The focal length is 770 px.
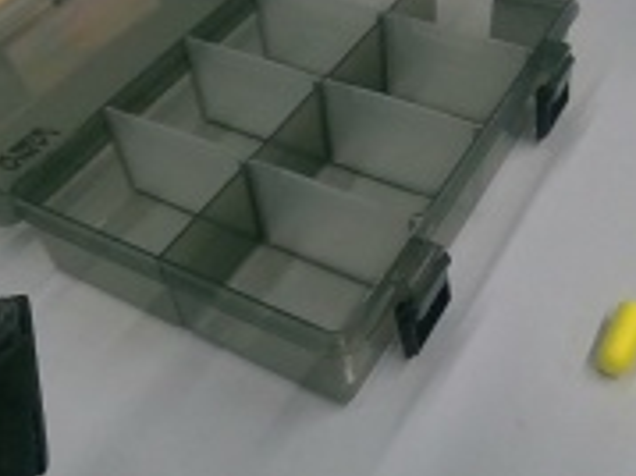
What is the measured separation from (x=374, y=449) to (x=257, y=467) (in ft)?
0.119

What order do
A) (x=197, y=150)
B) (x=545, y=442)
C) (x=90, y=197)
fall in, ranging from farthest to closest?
(x=90, y=197)
(x=197, y=150)
(x=545, y=442)

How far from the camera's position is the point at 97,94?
35.1 centimetres

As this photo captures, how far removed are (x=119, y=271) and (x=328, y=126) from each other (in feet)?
0.318

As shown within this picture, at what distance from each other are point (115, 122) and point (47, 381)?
96mm

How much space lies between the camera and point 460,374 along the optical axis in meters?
0.249

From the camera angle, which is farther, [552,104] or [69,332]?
[552,104]

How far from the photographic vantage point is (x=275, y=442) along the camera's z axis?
0.239 meters

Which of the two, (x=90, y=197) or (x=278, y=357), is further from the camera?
(x=90, y=197)

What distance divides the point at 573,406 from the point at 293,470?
0.295ft

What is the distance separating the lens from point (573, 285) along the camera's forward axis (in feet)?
0.880

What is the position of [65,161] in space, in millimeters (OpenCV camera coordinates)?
(-90, -27, 280)

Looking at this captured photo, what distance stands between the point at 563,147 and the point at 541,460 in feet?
0.459

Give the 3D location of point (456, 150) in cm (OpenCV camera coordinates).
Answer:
(4.9, -3.1, 27.4)

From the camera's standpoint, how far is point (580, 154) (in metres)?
0.312

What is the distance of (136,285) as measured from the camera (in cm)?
26.7

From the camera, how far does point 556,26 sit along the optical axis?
11.90 inches

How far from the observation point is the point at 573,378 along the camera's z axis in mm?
244

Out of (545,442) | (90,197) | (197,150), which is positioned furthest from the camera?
(90,197)

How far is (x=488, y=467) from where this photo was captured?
22.7 centimetres

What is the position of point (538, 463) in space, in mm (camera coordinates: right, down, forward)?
(66, 68, 226)

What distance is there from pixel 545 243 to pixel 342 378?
0.100 m
